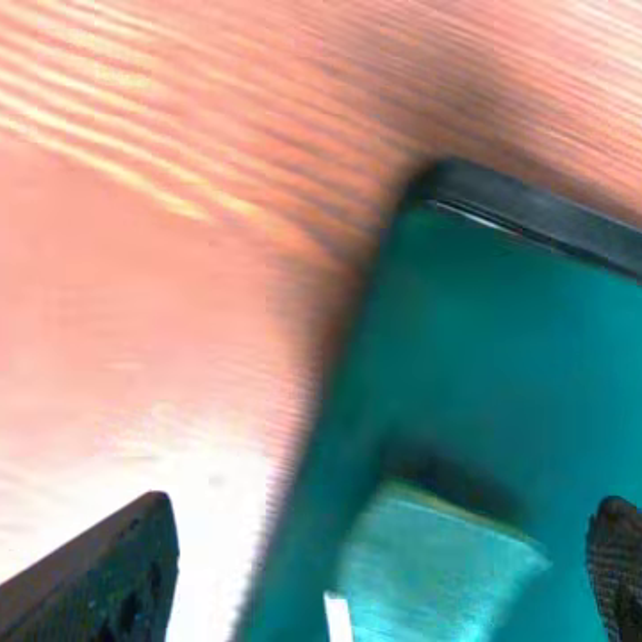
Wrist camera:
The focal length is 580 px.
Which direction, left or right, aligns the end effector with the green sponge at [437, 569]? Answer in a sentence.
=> The green sponge at [437, 569] is positioned to the gripper's right.
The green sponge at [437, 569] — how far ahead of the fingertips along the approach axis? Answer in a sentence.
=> The forward distance from the fingertips along the tool axis to the green sponge at [437, 569] is 82 mm.
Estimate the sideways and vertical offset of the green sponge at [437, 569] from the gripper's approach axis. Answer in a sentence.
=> The gripper should go 21 mm to the right and 105 mm down.
